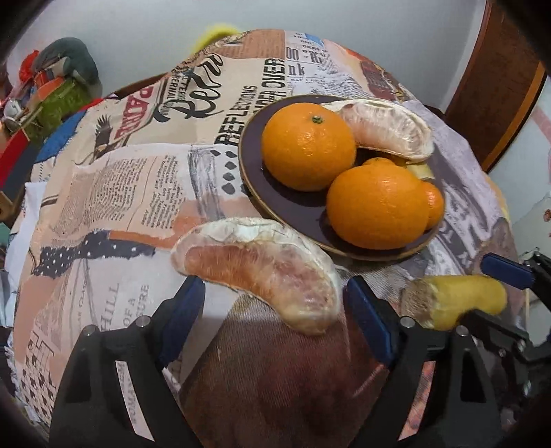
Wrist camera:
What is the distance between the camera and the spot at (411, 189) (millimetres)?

94 mm

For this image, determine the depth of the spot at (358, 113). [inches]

6.0 in

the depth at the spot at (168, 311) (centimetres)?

7.6 cm

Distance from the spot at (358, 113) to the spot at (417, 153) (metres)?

0.060 m

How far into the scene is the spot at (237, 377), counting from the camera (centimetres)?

8.7 cm

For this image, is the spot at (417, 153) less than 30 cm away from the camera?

Yes

